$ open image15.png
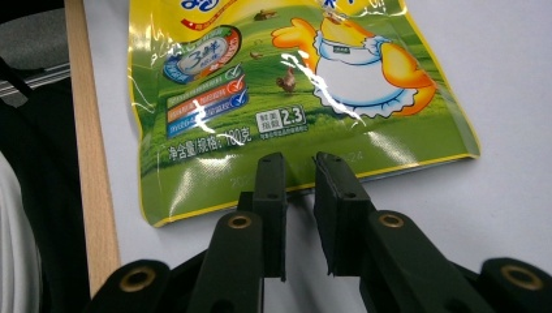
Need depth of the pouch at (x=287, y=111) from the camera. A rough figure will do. 11 cm
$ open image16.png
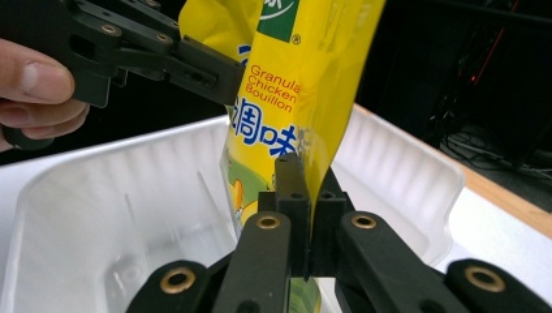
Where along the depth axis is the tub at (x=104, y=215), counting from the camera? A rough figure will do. 19 cm
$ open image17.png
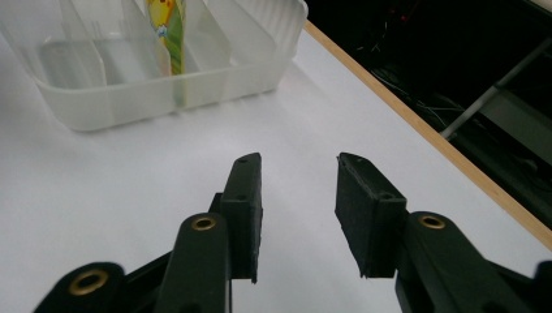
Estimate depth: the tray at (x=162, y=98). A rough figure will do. 23 cm
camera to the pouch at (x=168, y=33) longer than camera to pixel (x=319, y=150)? No
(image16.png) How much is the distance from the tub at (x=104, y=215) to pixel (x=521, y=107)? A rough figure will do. 174 cm
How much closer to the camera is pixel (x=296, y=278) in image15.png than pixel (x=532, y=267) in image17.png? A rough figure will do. 18 cm
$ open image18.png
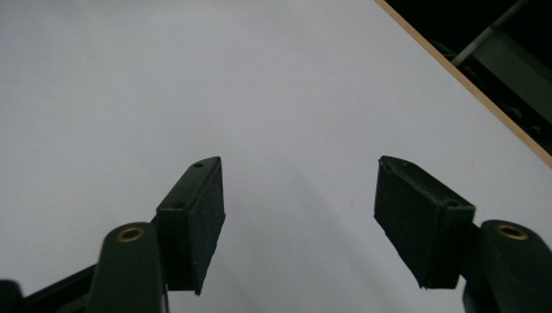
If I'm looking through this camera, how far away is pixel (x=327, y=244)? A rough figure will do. 18 cm
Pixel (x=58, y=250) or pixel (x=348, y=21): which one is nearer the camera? Pixel (x=58, y=250)
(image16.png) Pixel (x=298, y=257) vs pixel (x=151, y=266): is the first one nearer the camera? Yes
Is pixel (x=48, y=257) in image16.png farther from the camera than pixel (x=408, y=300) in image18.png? No
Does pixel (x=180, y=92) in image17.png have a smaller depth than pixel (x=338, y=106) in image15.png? No
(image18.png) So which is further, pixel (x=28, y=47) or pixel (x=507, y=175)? Pixel (x=507, y=175)
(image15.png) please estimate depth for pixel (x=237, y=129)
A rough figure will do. 11 cm
